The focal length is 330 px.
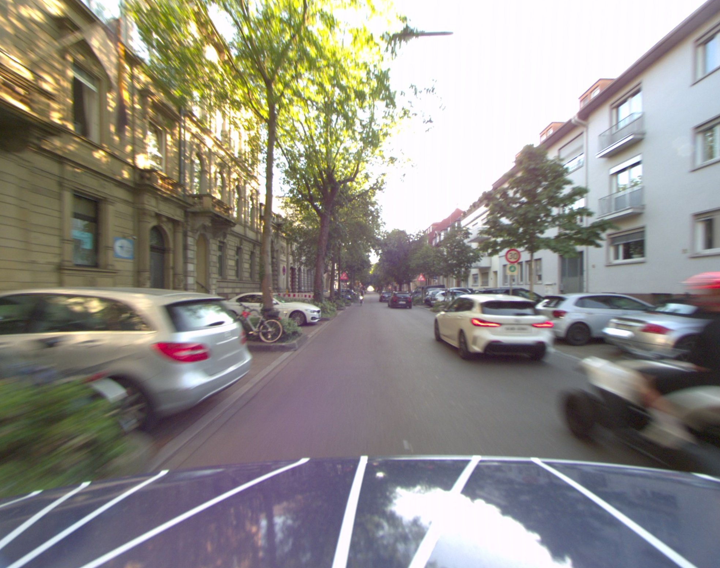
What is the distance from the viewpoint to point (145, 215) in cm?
1219

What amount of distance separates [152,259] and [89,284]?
351cm

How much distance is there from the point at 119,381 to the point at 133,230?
10947 millimetres

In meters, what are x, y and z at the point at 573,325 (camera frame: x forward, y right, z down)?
(8.80, 5.75, 1.11)

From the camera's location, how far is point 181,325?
4.13 m

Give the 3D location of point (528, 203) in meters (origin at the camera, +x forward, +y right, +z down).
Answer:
(12.84, 6.54, -3.09)

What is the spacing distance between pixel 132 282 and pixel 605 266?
20.4 m

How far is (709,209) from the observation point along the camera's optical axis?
1098cm

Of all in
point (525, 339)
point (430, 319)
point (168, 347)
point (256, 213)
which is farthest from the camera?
point (256, 213)

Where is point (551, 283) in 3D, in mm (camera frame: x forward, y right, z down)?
(20757, 12133, -35)

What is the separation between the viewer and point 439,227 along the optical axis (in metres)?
65.4

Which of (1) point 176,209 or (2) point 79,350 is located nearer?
(2) point 79,350

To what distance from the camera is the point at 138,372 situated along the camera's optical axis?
3.28 metres

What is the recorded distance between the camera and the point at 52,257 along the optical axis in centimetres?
913

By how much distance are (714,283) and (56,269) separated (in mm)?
20005

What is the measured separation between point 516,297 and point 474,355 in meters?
10.3

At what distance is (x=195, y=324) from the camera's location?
4.08m

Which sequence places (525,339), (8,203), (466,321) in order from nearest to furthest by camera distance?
(525,339), (466,321), (8,203)

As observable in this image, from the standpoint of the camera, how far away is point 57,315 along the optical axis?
3.51 meters

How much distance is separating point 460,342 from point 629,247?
50.1 ft

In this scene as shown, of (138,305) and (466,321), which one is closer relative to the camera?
(138,305)

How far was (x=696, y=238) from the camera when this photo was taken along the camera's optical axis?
1153 centimetres

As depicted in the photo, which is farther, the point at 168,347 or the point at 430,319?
the point at 430,319
